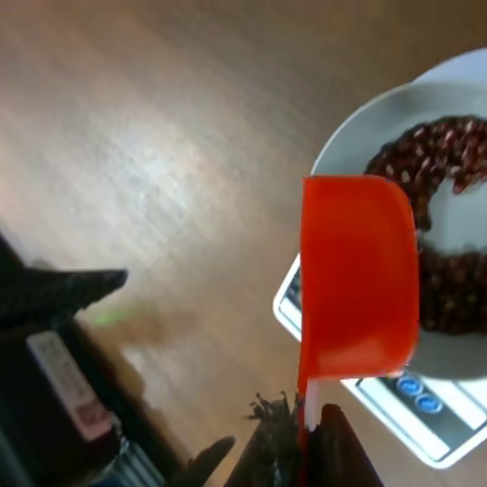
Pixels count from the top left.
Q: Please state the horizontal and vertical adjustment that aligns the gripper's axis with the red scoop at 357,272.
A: 1.1 centimetres right / 2.2 centimetres up.
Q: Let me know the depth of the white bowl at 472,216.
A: 21.5 centimetres.
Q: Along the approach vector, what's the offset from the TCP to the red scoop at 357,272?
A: 2.7 centimetres.
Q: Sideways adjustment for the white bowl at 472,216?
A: 7.3 centimetres right.
